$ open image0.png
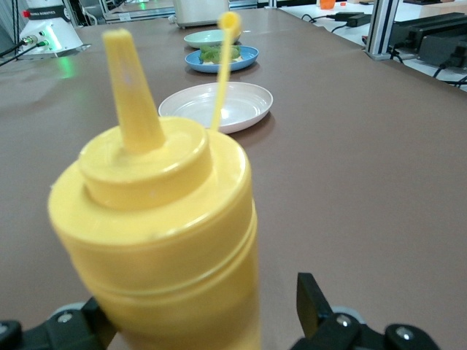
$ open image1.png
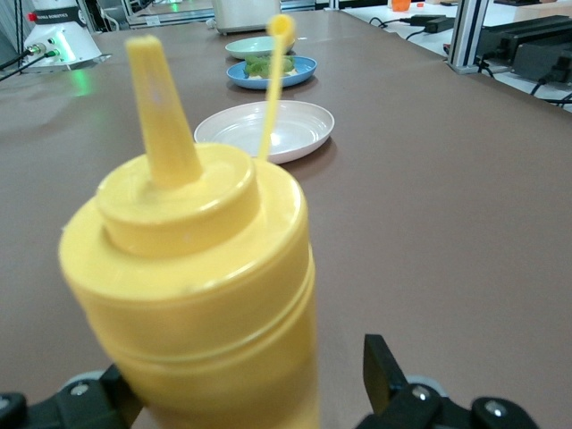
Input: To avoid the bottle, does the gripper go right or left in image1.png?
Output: Right
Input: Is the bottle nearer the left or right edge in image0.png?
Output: Left
